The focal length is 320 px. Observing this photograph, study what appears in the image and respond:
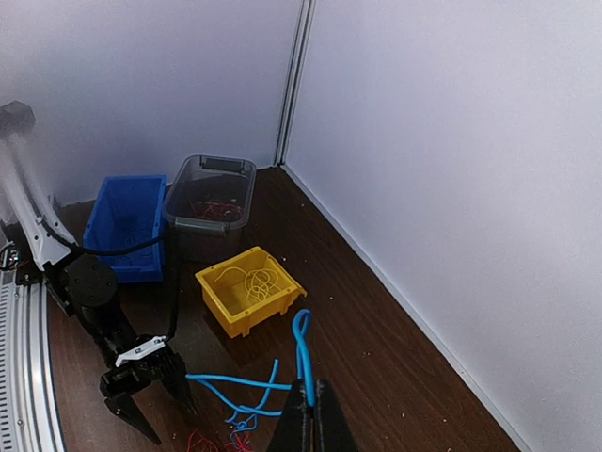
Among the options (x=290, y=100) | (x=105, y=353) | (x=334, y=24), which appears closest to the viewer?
(x=105, y=353)

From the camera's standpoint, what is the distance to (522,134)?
1.322 feet

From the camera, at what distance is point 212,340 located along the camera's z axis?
20.67 inches

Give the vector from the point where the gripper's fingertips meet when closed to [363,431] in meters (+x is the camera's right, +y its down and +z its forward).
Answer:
(0.094, 0.288, 0.353)

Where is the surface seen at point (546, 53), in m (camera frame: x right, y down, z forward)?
(0.353, -0.250, 0.328)

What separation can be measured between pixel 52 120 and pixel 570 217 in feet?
3.517

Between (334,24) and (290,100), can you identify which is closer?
(334,24)

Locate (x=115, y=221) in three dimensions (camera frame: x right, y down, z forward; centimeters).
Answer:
(-45.6, -0.5, 67.2)

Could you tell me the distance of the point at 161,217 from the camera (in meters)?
0.586

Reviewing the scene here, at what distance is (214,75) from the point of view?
0.767 m

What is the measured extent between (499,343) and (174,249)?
0.696 metres

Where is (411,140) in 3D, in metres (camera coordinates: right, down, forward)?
(0.211, -0.166, 0.599)

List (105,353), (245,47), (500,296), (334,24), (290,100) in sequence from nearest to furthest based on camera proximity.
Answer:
(105,353) < (500,296) < (334,24) < (245,47) < (290,100)

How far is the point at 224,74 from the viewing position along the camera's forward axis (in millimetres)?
779

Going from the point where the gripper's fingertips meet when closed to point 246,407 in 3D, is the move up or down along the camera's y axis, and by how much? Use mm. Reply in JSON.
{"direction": "down", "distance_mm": 237}

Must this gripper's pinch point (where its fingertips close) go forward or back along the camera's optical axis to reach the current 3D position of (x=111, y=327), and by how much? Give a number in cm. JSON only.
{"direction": "forward", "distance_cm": 23.5}

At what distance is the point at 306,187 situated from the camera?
94.6 centimetres

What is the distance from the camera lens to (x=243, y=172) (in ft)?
2.491

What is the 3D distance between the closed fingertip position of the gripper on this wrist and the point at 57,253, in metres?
0.392

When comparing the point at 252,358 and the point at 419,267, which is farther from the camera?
the point at 419,267

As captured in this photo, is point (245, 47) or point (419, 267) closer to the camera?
point (419, 267)

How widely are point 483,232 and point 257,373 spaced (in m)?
0.460

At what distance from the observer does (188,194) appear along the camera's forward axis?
71.4 centimetres

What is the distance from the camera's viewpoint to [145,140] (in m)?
0.776

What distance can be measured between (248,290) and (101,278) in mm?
345

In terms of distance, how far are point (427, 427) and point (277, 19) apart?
999mm

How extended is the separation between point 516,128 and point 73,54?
0.902 meters
